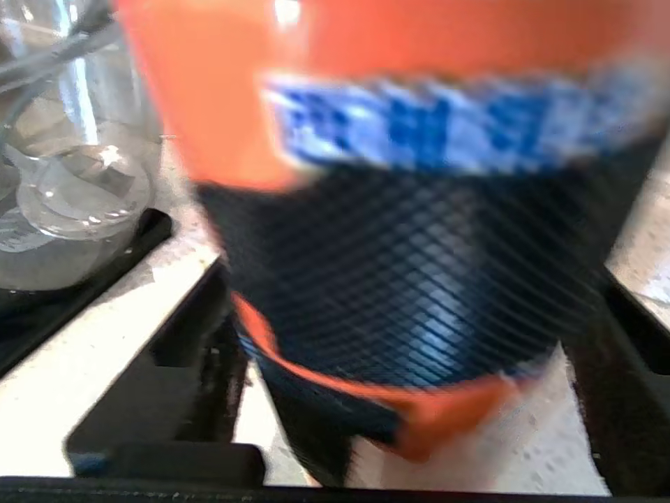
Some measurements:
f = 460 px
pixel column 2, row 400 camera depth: 149 mm.
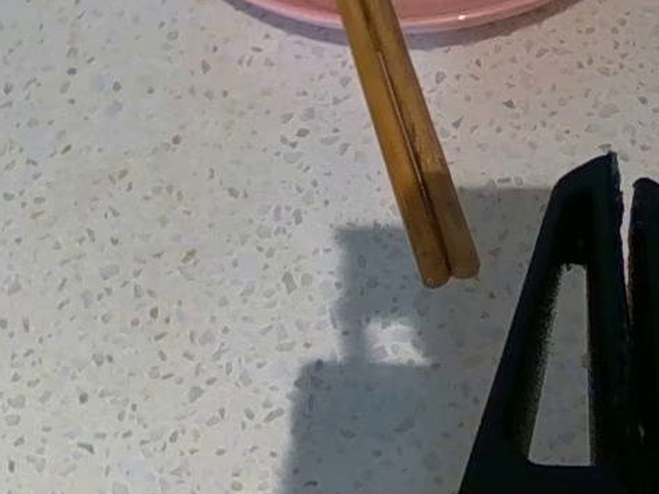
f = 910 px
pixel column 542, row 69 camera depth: 274 mm.
